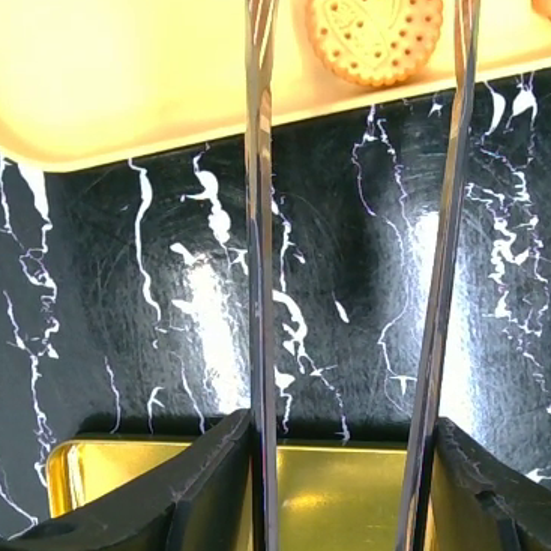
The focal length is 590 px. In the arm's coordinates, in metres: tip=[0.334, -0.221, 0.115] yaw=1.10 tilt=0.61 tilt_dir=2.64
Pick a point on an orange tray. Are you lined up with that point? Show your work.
Orange tray: pixel (71, 78)
Where the gripper would land if lowered vertically: (341, 339)
Offset right in the image ≈ -0.103 m
Offset up in the image ≈ 0.100 m
Image right, in the arm's axes = (cos(yaw), sin(yaw)) = (cos(1.10), sin(1.10)) = (0.454, 0.891)
Image up, in the arm's axes = (-sin(yaw), cos(yaw)) = (-0.891, 0.454)
Move = offset right × image right + offset up × image up = -0.103 × (0.454, 0.891) + 0.100 × (-0.891, 0.454) = (-0.136, -0.046) m
Goal = tip + move = (0.334, -0.221) + (-0.136, -0.046) = (0.198, -0.267) m
Distance to move = √((-0.136)² + (-0.046)²) = 0.144 m
Lined up (within 0.02 m)? 0.144 ≥ 0.02, so no
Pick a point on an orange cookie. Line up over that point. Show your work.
Orange cookie: pixel (371, 35)
Where the gripper would land if lowered vertically: (341, 339)
Offset right in the image ≈ 0.009 m
Offset up in the image ≈ 0.115 m
Image right, in the arm's axes = (cos(yaw), sin(yaw)) = (cos(1.10), sin(1.10)) = (0.454, 0.891)
Image up, in the arm's axes = (-sin(yaw), cos(yaw)) = (-0.891, 0.454)
Move = offset right × image right + offset up × image up = 0.009 × (0.454, 0.891) + 0.115 × (-0.891, 0.454) = (-0.098, 0.060) m
Goal = tip + move = (0.334, -0.221) + (-0.098, 0.060) = (0.236, -0.161) m
Distance to move = √((-0.098)² + 0.060²) = 0.115 m
Lined up before the move (within 0.02 m)? 0.115 ≥ 0.02, so no
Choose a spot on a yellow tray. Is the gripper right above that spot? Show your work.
Yellow tray: pixel (338, 491)
Where the gripper would land if lowered vertically: (341, 339)
Offset right in the image ≈ -0.001 m
Offset up in the image ≈ -0.071 m
Image right, in the arm's axes = (cos(yaw), sin(yaw)) = (cos(1.10), sin(1.10)) = (0.454, 0.891)
Image up, in the arm's axes = (-sin(yaw), cos(yaw)) = (-0.891, 0.454)
Move = offset right × image right + offset up × image up = -0.001 × (0.454, 0.891) + (-0.071) × (-0.891, 0.454) = (0.063, -0.033) m
Goal = tip + move = (0.334, -0.221) + (0.063, -0.033) = (0.397, -0.254) m
Distance to move = √(0.063² + (-0.033)²) = 0.071 m
Lined up (within 0.02 m)? 0.071 ≥ 0.02, so no
